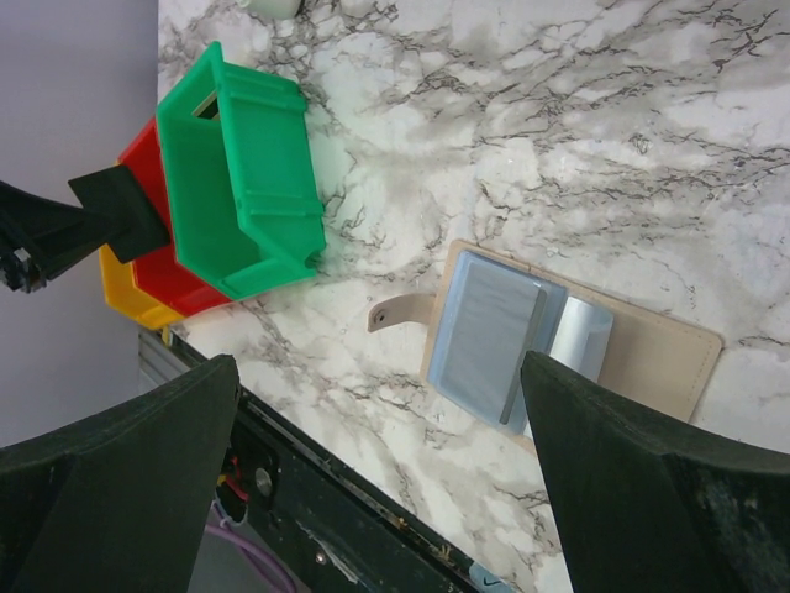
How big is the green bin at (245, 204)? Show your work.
Physical span ≈ 18.3 cm
Opposite edges: (225, 63), (258, 293)
Apparent span = √((258 − 225)² + (293 − 63)²) = 232 px
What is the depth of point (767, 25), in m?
0.20
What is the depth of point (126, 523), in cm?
8.6
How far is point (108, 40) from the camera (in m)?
0.61
